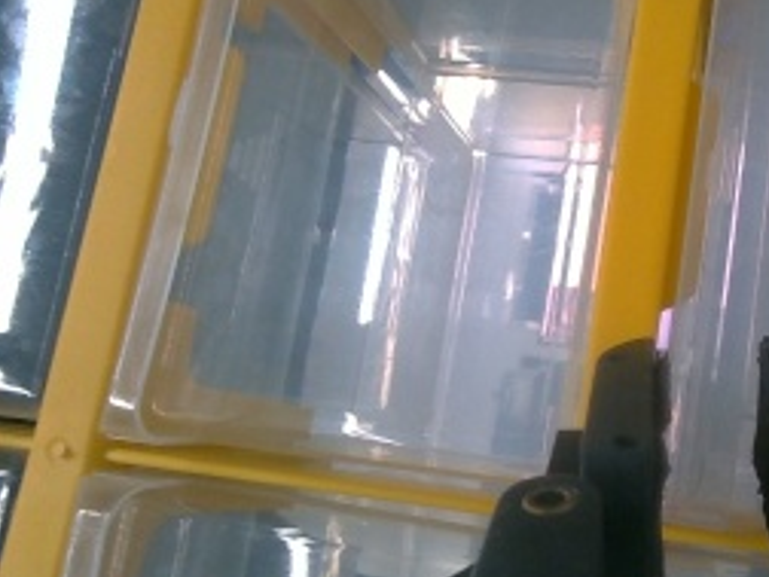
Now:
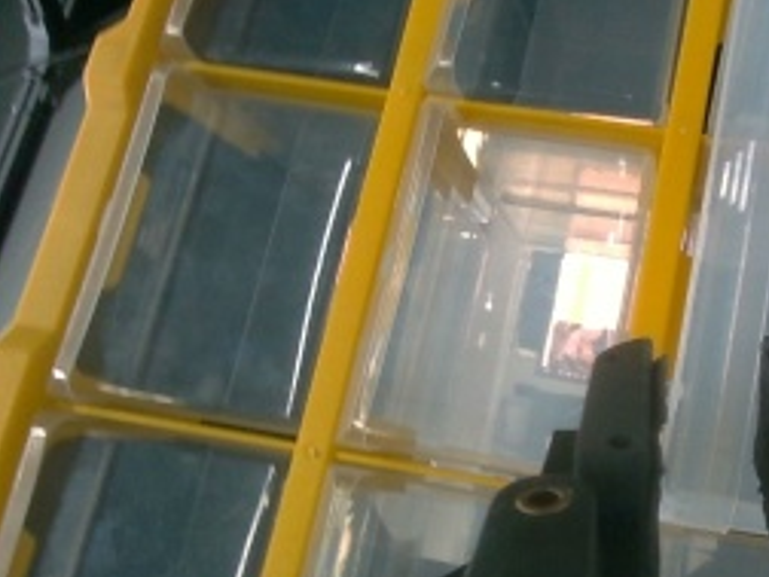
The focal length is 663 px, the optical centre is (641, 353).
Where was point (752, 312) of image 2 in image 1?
moved
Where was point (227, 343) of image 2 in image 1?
out of view
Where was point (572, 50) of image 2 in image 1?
out of view
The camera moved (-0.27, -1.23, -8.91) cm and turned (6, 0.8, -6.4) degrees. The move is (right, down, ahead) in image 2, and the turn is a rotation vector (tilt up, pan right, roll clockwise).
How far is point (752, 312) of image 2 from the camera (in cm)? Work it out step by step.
Match in image 1: it moved, so can't triangulate
Depth by eye ~ 9.4 cm
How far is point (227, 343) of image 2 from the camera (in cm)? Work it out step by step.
Match in image 1: out of view, so can't triangulate
Depth by eye ~ 22.0 cm
